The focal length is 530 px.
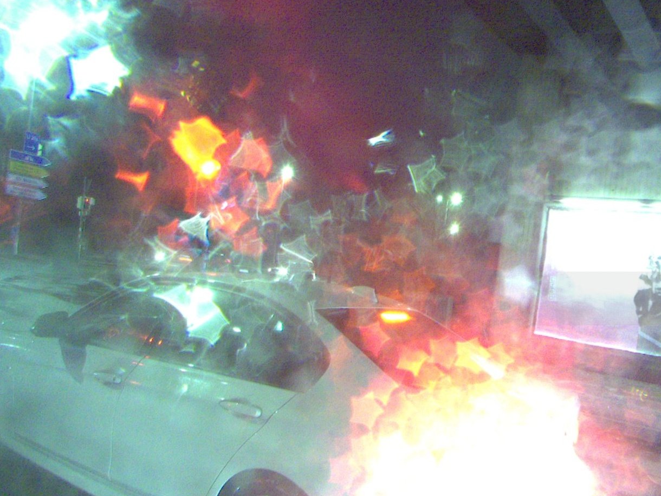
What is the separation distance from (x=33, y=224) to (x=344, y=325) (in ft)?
175

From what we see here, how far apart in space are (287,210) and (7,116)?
51.8 meters

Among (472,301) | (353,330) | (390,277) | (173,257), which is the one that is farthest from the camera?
(173,257)

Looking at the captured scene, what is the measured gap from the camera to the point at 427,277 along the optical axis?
52.6 feet

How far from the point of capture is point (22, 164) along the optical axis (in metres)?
26.1

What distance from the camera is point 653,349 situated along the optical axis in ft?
29.9

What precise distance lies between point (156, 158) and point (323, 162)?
18.4m

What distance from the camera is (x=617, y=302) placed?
958cm

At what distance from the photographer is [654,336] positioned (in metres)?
9.14

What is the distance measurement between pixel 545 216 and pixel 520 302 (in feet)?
5.82

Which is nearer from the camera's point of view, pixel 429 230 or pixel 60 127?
pixel 60 127

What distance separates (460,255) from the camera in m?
16.6

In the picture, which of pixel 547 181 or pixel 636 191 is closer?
pixel 636 191

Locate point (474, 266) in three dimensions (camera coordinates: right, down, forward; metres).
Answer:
(4.30, 0.53, 15.50)

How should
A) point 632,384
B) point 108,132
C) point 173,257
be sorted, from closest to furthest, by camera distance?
1. point 632,384
2. point 173,257
3. point 108,132

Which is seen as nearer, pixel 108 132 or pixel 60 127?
pixel 60 127

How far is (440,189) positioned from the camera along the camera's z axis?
35.0m

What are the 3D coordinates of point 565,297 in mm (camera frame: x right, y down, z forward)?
(4646, 940, 10136)

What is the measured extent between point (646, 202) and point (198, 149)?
206 ft

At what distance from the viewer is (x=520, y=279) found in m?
10.8

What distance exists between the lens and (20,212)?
50.2m

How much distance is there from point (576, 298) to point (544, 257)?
1010mm

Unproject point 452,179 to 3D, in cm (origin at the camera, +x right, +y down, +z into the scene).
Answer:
(821, -442, 3550)
